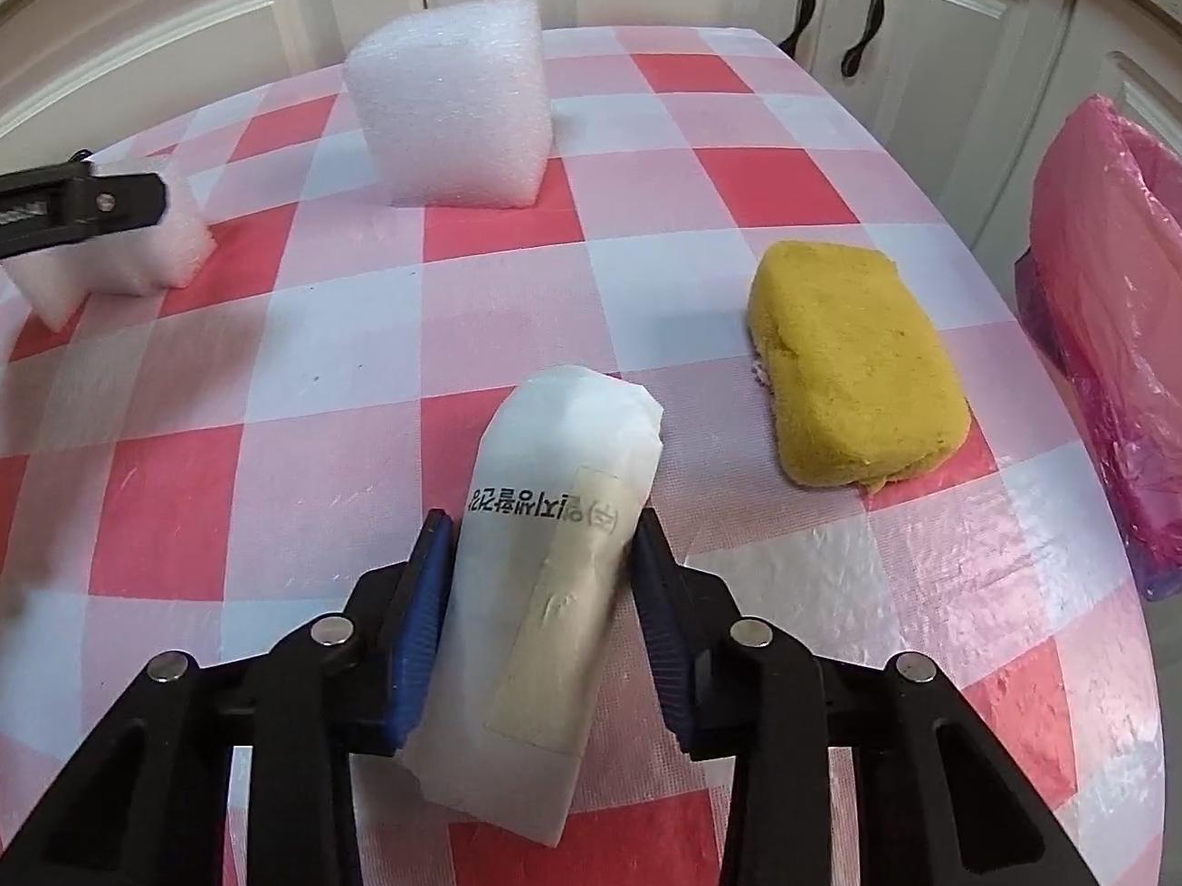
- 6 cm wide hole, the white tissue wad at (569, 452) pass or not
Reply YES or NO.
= YES
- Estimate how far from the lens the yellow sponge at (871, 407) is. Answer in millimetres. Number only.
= 111
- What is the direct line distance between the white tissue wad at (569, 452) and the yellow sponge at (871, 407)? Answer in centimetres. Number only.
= 7.0
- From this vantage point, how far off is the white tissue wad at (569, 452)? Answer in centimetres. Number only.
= 10.9
